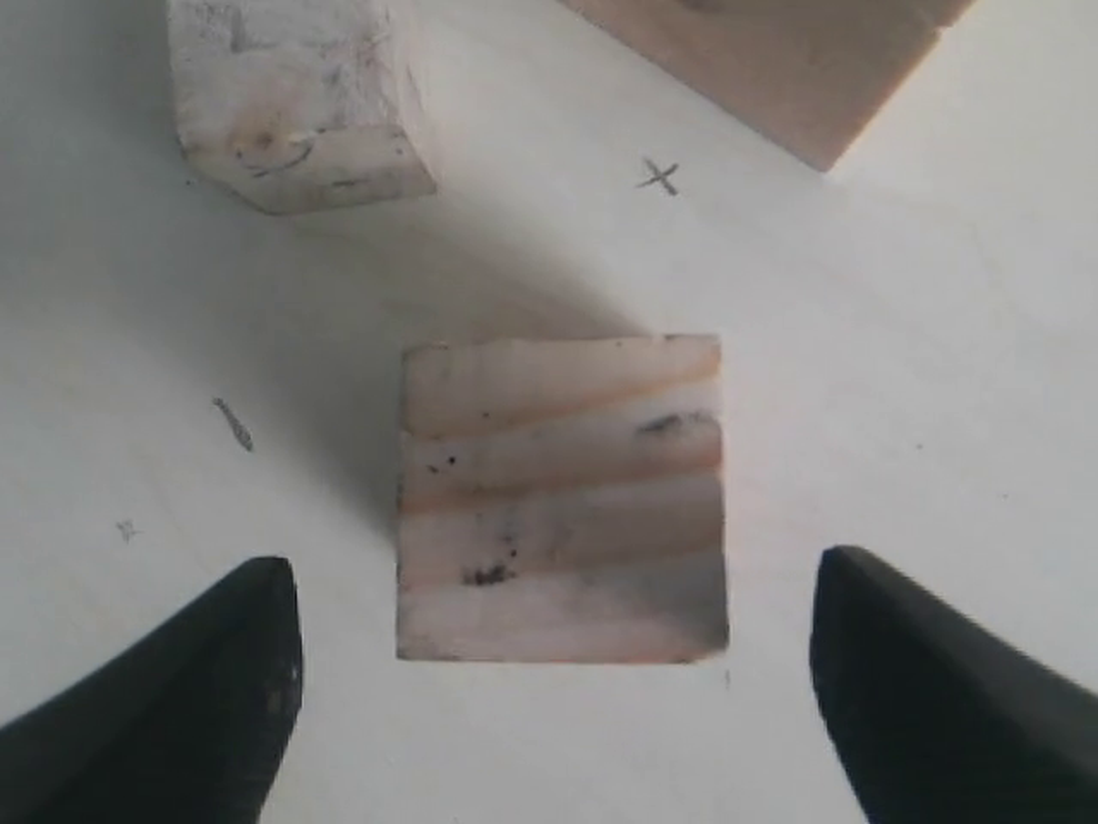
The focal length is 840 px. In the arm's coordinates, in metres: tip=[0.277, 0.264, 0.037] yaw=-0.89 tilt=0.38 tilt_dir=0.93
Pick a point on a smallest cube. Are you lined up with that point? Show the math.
Smallest cube: at (561, 490)
Where the gripper would land: (559, 605)
Gap right in the image: about 0.000 m
Gap up in the image: about 0.016 m
Image right, in the arm's axes = (cos(yaw), sin(yaw)) = (cos(-0.89), sin(-0.89)) = (0.629, -0.777)
Image up, in the arm's axes = (-sin(yaw), cos(yaw)) = (0.777, 0.629)
Move = gap right * image right + gap up * image up = 0.000 * (0.629, -0.777) + 0.016 * (0.777, 0.629) = (0.012, 0.010) m
Target = tip + move = (0.277, 0.264) + (0.012, 0.010) = (0.289, 0.274) m
Length of the move = sqrt(0.012^2 + 0.010^2) = 0.016 m
Lined up (within 0.02 m)? 0.016 < 0.02, so yes
